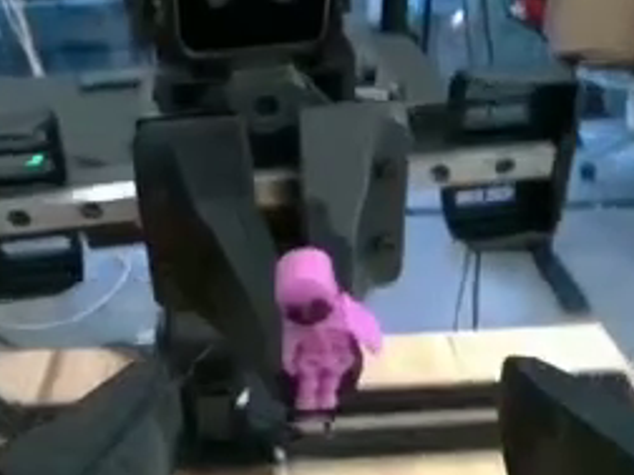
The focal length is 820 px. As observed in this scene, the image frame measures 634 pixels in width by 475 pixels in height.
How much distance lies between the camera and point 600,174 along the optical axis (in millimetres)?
3428

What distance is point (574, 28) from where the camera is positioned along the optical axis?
225.9 centimetres

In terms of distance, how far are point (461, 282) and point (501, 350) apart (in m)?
1.823

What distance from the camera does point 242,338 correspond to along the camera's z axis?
18.8cm

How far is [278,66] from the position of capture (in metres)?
0.237

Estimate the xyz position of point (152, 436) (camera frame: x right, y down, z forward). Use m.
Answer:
(-0.019, 0.022, 0.090)

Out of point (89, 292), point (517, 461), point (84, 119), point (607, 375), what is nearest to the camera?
point (517, 461)

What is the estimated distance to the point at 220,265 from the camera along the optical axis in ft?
0.638

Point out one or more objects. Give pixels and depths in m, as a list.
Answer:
- skeleton (313,330): 0.175 m

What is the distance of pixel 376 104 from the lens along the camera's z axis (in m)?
0.221

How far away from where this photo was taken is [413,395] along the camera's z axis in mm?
750

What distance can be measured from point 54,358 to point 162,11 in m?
0.668

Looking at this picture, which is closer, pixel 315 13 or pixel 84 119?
pixel 315 13

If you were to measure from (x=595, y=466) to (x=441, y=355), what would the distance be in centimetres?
75.4

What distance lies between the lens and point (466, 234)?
0.265 meters

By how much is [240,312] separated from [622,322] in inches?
96.86

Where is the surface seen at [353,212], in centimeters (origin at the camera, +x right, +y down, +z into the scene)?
(0.9, -0.6, 20.3)

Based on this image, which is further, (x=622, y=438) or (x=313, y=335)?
(x=313, y=335)
